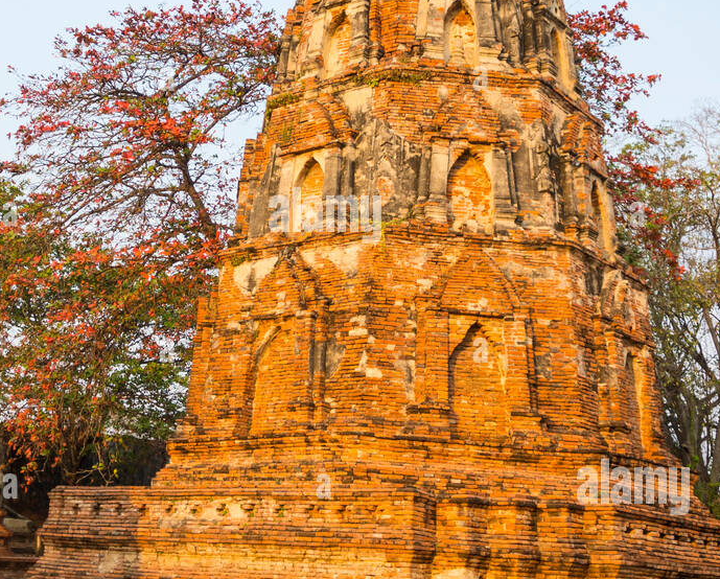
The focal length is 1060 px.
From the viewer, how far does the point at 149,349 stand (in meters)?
19.9

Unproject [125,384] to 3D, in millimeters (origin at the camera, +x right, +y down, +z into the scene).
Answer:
(-5385, 2171, 24315)

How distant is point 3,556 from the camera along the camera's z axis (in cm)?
2315

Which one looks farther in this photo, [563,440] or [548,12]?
[548,12]

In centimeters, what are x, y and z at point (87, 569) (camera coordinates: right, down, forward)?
(-414, 423, 1607)

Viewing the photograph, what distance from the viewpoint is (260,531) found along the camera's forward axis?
45.1ft

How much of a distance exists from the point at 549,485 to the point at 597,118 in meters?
8.60

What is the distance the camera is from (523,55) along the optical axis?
18.0m

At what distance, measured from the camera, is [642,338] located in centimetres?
1769

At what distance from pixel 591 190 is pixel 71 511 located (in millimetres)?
10003

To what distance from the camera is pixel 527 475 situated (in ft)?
47.8

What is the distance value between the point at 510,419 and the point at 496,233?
2.84m

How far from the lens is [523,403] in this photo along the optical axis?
15072 millimetres

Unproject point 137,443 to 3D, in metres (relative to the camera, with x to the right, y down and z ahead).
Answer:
(-6.34, 4.38, 30.17)

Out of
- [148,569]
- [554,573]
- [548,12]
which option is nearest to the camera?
[554,573]

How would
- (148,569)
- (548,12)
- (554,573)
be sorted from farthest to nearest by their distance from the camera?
1. (548,12)
2. (148,569)
3. (554,573)

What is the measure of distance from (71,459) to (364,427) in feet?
42.1

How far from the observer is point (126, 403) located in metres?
26.6

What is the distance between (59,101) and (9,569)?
34.0 feet

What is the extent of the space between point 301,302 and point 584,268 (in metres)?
4.49

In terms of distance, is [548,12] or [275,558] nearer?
[275,558]

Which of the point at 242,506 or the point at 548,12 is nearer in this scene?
the point at 242,506

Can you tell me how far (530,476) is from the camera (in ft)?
47.7
